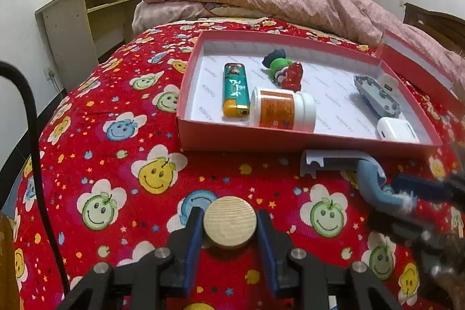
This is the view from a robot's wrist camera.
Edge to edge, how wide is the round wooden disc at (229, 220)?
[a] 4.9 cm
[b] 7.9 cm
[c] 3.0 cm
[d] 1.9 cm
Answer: c
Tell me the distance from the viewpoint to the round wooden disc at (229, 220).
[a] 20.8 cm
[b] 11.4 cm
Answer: b
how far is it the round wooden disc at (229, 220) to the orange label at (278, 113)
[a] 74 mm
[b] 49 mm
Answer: a
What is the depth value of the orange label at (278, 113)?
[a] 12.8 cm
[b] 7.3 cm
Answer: a
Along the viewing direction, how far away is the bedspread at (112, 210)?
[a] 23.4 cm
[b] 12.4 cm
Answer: b
